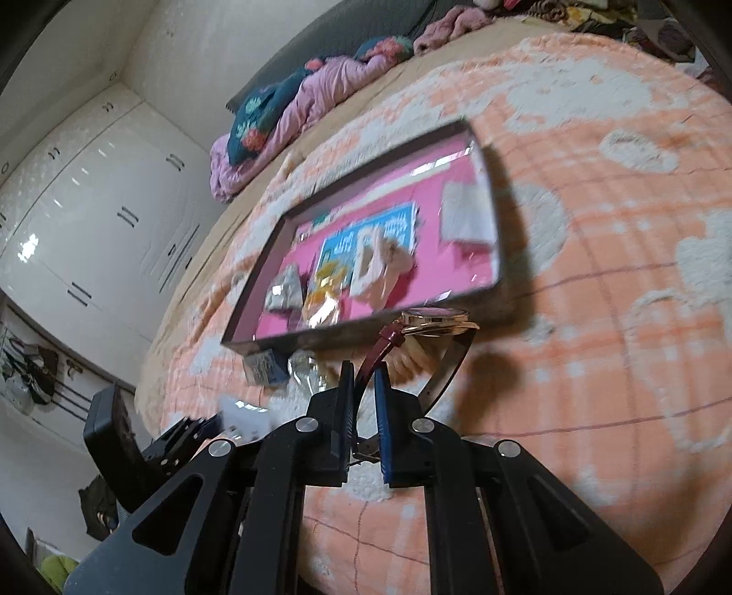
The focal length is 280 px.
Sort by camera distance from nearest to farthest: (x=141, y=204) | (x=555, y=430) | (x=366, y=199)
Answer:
(x=555, y=430) < (x=366, y=199) < (x=141, y=204)

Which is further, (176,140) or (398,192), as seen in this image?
(176,140)

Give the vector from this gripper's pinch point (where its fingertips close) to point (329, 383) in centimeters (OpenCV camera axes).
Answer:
(-2.6, 2.4, 7.0)

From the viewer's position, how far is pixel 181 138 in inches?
84.09

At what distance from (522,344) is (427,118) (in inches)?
16.26

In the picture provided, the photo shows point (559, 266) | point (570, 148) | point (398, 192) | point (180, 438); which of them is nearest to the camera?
point (559, 266)

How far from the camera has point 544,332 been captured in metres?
0.130

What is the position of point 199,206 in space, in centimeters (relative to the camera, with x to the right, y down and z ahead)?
(-158.6, -91.1, 227.7)

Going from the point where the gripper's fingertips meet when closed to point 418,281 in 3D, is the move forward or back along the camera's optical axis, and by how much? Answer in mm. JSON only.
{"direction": "forward", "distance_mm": 80}

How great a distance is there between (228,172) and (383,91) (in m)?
1.128

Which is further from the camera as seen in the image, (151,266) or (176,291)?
(151,266)

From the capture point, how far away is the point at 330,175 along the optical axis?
1.590 feet

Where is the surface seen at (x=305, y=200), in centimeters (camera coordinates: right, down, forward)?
(-8.4, -14.7, 38.6)

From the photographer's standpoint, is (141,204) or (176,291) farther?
(141,204)

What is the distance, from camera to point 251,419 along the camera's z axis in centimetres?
22.0

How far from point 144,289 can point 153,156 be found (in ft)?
4.421

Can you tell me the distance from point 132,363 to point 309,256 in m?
2.152

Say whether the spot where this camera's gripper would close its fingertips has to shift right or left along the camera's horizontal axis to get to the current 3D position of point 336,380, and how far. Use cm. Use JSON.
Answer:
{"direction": "left", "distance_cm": 2.1}

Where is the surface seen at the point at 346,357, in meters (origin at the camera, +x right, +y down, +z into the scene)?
(-0.014, 0.045, 0.219)

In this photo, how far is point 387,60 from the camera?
1009 millimetres

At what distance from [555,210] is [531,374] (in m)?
0.115

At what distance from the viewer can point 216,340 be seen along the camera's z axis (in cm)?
43.4

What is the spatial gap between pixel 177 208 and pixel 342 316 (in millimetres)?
2666

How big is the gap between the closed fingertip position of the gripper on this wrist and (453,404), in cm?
6.0

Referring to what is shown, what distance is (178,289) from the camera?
3.876 feet

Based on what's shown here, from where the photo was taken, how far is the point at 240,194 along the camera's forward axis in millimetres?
1484

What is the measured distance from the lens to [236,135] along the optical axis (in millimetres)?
1261
